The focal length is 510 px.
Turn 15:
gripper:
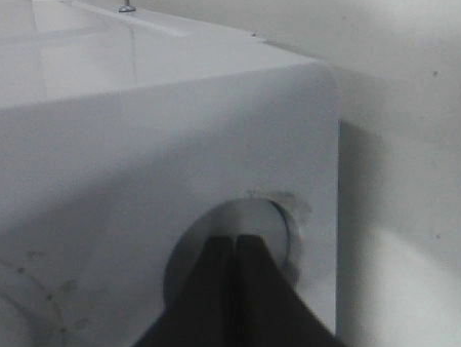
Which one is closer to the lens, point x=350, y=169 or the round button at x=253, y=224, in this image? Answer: the round button at x=253, y=224
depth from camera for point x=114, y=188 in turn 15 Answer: 98mm
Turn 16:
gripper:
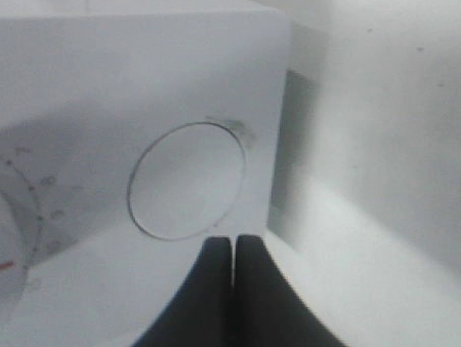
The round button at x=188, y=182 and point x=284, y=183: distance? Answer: 51mm
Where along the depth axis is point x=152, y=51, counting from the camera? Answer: 117mm
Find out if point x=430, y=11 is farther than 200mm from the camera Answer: no
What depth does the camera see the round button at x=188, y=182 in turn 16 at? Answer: 136mm
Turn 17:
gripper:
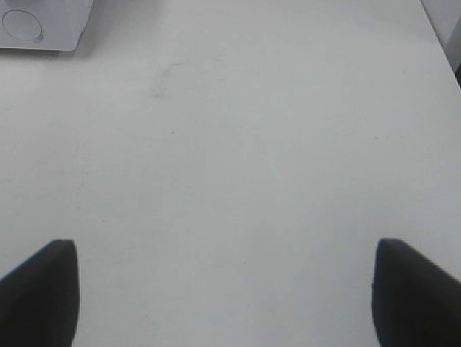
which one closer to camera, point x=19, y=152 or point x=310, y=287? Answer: point x=310, y=287
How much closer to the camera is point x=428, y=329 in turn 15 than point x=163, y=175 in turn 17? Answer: 308mm
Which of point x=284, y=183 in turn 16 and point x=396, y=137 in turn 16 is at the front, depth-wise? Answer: point x=396, y=137 in turn 16
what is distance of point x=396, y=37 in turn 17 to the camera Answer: 577mm
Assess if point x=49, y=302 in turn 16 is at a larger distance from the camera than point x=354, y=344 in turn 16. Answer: no
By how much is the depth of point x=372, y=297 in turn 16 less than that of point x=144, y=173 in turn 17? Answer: 288mm
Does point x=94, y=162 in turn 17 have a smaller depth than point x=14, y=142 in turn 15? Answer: no
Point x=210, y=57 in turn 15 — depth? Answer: 122mm
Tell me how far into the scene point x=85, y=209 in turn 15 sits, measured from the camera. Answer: 97mm
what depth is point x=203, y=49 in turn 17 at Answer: 543mm
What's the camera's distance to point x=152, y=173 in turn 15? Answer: 101mm
